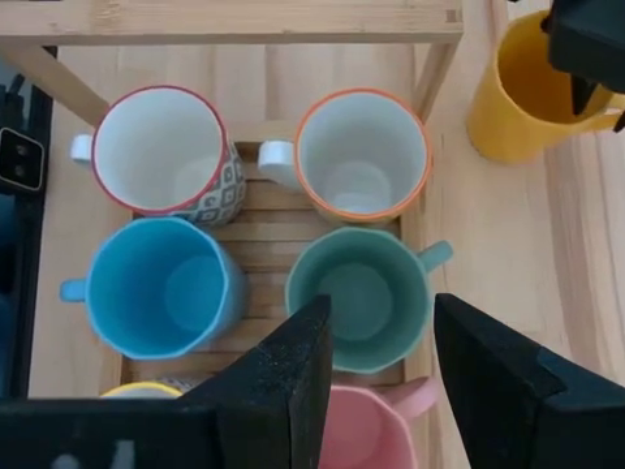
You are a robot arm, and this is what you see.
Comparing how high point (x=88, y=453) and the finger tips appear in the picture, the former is lower.
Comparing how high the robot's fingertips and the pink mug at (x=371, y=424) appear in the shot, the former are higher.
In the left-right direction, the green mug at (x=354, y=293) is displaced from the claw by 6 millimeters to the left.
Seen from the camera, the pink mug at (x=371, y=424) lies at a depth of 331 millimeters.
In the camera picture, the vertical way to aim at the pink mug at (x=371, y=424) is down.
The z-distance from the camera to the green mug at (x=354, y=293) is 350 millimeters.
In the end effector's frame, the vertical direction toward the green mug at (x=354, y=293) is down.
